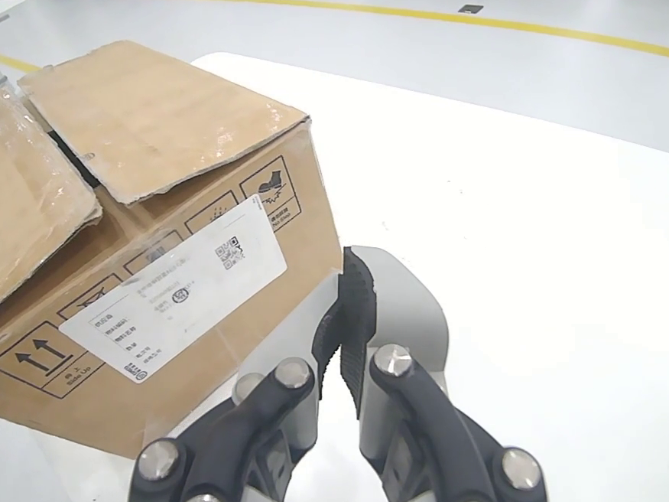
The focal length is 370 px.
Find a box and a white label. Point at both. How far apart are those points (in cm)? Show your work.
Box: pixel (202, 232), depth ≈ 21.3 cm
White label: pixel (144, 322), depth ≈ 21.9 cm
Offset in the image plane ≈ 6.5 cm
Depth offset = 21.9 - 21.3 = 0.6 cm
Total distance = sqrt(offset in the image plane^2 + depth offset^2) = sqrt(6.5^2 + 0.6^2) = 6.5 cm
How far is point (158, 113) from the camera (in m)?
0.245
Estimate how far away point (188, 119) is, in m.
0.236
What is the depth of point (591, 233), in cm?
32.5
